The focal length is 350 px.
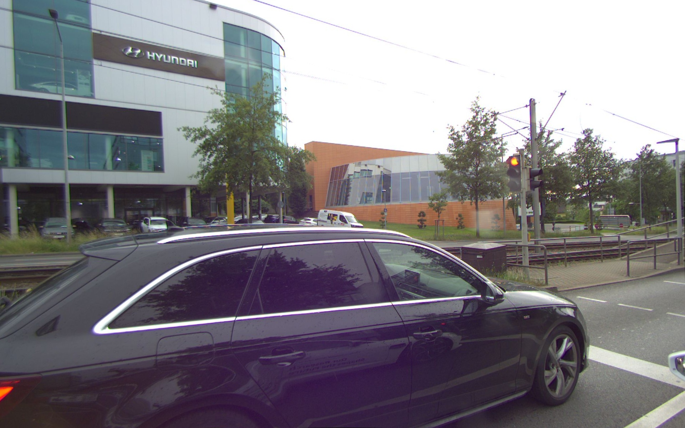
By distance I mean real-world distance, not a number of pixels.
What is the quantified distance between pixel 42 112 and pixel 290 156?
19.0 meters

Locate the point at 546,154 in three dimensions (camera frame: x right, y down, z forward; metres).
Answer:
(24.53, -7.28, 42.83)

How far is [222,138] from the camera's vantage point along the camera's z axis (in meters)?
23.0

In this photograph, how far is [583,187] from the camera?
47.0 metres

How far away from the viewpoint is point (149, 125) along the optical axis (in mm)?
30473

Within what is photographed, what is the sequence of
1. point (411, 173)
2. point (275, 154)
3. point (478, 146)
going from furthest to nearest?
point (411, 173), point (478, 146), point (275, 154)

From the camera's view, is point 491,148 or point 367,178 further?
point 367,178

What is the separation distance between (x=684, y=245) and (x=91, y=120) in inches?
1492

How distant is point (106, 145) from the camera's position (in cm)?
2900

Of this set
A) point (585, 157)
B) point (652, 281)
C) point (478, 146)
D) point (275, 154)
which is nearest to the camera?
point (652, 281)

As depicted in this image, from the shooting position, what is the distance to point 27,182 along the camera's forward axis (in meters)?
32.3

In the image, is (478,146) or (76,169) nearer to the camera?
(76,169)

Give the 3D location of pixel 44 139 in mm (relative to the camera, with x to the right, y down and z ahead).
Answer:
(-22956, -5660, 26862)

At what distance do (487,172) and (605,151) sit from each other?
25.6m

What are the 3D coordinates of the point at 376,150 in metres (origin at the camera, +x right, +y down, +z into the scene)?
(6.51, -13.02, 72.29)

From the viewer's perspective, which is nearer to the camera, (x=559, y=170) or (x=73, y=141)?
(x=73, y=141)

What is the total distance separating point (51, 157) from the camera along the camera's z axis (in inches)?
1062

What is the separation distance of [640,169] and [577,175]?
22.8 m

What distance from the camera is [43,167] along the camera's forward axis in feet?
87.5

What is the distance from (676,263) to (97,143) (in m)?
36.0

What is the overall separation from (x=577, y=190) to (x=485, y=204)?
11919 millimetres

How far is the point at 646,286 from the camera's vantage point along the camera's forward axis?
26.4ft

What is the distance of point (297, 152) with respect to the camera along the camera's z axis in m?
25.8
